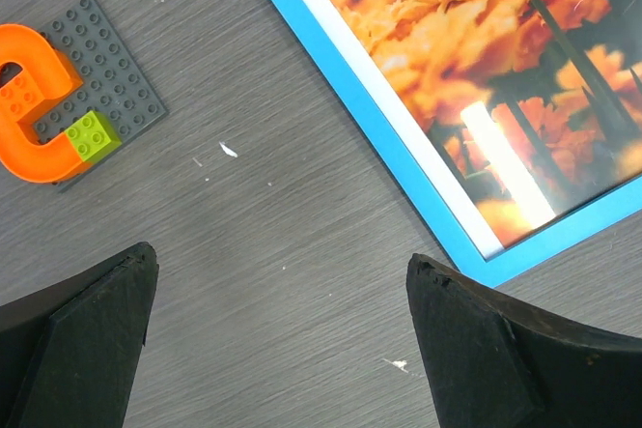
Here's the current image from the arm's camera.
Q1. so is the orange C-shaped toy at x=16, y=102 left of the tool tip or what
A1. Yes

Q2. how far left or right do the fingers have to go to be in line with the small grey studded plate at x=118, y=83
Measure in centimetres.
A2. About 14.7 centimetres to the left, I think.

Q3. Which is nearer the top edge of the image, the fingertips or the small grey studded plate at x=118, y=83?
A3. The small grey studded plate at x=118, y=83 is nearer the top of the image than the fingertips.

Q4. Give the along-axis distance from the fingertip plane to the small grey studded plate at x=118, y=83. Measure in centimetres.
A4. Looks like 23.7 centimetres.

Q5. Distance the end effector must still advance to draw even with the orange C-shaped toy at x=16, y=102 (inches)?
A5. The orange C-shaped toy at x=16, y=102 is 8.5 inches ahead.

